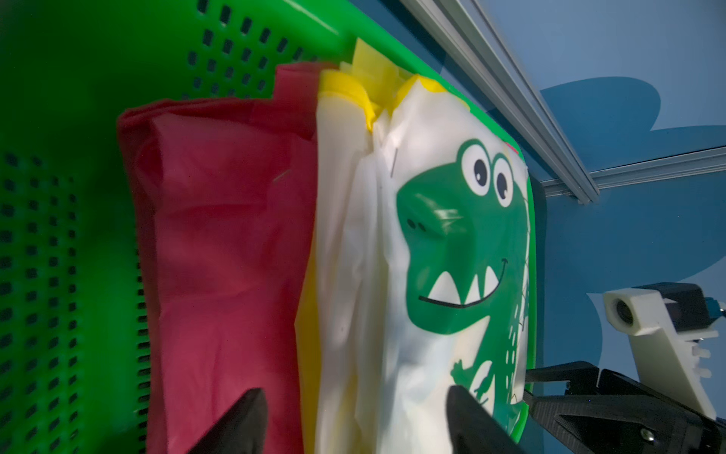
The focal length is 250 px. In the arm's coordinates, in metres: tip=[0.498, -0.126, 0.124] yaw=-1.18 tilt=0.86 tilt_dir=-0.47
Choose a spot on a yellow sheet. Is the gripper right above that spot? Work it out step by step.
Yellow sheet: pixel (365, 98)
Where the gripper would land: (360, 378)
Offset right in the image ≈ 0.001 m
Offset up in the image ≈ 0.100 m
Image right, in the arm's axes = (cos(yaw), sin(yaw)) = (cos(-1.18), sin(-1.18)) = (0.381, -0.925)
Image up, in the arm's axes = (-sin(yaw), cos(yaw)) = (0.925, 0.381)
Move = offset right · image right + offset up · image up = 0.001 · (0.381, -0.925) + 0.100 · (0.925, 0.381) = (0.093, 0.037) m
Goal = tip + move = (0.498, -0.126) + (0.093, 0.037) = (0.591, -0.089) m
Distance to move = √(0.093² + 0.037²) = 0.100 m
Lined up (within 0.02 m)? 0.100 ≥ 0.02, so no
